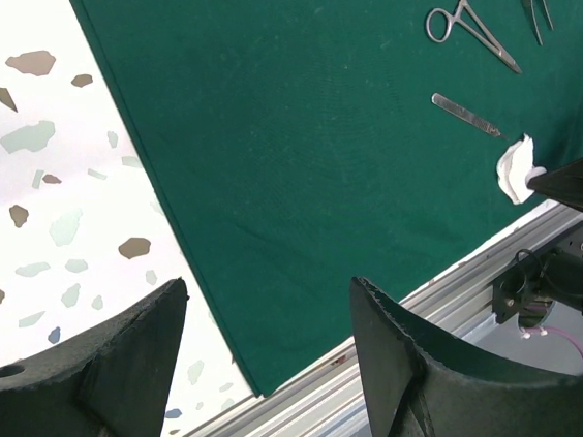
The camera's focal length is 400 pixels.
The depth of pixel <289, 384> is 363 mm.
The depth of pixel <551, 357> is 652 mm.
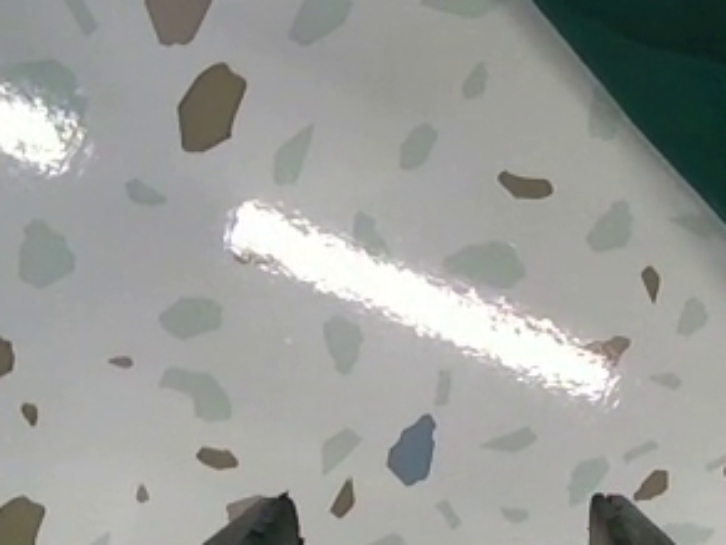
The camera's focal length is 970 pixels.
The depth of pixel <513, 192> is 235 mm.
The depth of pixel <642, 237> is 243 mm.
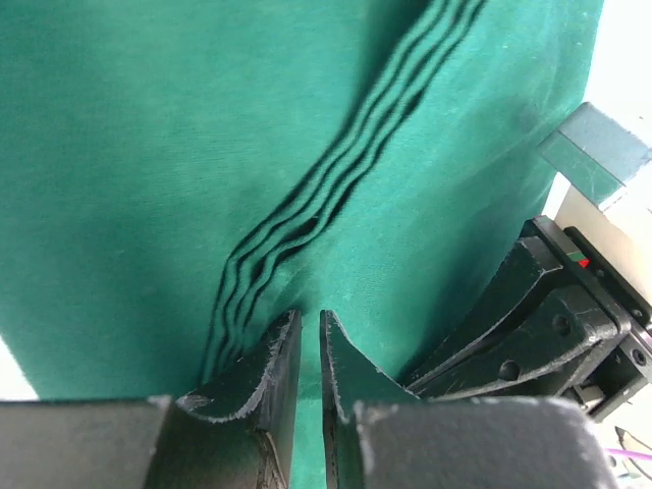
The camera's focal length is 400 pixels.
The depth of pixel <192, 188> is 92 mm.
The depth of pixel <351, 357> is 98 mm.
